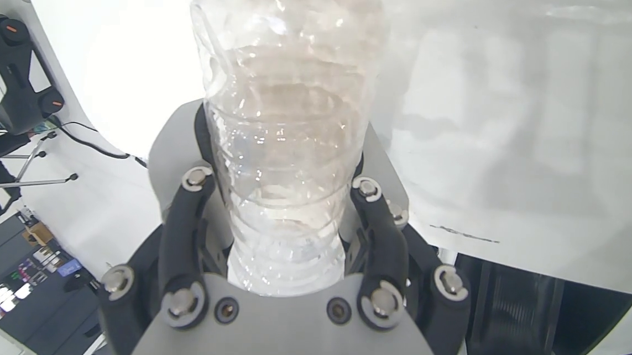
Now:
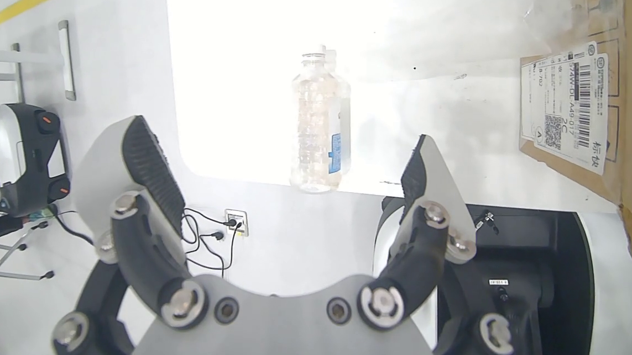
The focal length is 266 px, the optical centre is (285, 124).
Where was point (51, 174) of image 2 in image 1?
[36, 88]
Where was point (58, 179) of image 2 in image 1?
[46, 92]
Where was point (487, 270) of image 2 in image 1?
hidden
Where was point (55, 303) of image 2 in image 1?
[87, 199]
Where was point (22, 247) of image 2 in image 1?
[42, 154]
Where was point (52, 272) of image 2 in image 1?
[76, 174]
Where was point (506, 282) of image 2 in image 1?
hidden
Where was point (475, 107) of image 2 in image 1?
out of view
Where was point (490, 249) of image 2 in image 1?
hidden
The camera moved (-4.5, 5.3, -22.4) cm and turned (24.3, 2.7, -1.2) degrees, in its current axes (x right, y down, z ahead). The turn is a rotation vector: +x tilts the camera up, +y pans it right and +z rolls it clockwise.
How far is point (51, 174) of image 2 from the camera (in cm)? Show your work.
In image 1: (36, 88)
Lens distortion: too large to triangulate
Estimated depth ≈ 159.2 cm
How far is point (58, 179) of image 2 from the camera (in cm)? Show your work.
In image 1: (46, 92)
Lens distortion: too large to triangulate
Estimated depth ≈ 160.0 cm
